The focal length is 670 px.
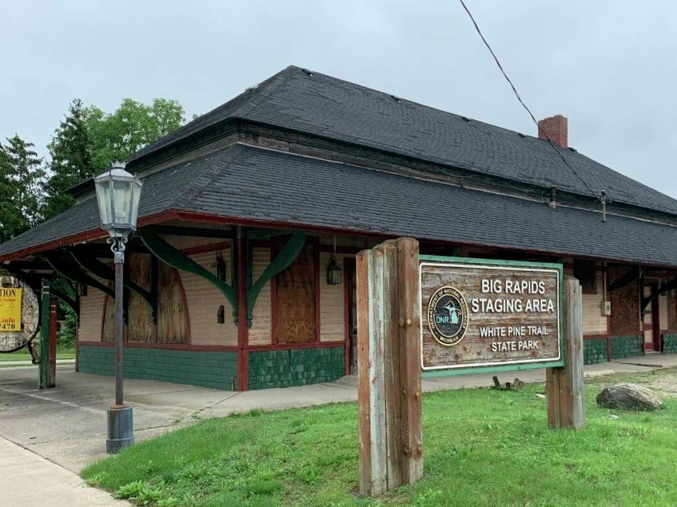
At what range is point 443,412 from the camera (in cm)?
803

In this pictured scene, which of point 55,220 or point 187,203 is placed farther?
point 55,220

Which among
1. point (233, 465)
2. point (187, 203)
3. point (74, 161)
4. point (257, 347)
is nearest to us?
point (233, 465)

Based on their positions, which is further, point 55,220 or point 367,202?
point 55,220

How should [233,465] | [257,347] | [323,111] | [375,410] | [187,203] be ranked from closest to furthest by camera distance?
[375,410] < [233,465] < [187,203] < [257,347] < [323,111]

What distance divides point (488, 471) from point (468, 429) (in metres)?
1.39

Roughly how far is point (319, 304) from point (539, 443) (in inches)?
294

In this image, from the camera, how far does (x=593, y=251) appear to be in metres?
16.2

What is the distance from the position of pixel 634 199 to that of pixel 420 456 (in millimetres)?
20967

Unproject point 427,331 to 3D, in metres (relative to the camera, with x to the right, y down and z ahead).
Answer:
(0.71, 0.63, 5.36)

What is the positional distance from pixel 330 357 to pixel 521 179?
8934mm

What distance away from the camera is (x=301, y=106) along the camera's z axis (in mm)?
15844

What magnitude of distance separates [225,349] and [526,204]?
33.3 feet

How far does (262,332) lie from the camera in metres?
12.1

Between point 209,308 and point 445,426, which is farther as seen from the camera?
point 209,308

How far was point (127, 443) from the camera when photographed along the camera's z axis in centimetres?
717

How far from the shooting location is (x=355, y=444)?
6201mm

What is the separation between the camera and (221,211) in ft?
32.0

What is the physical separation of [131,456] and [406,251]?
3.53m

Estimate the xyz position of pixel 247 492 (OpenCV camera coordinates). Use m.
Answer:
(-0.73, 1.91, 5.33)

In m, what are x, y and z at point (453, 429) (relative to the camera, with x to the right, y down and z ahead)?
(1.11, 1.71, 6.44)

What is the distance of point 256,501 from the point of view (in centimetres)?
506

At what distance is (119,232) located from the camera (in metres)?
7.74
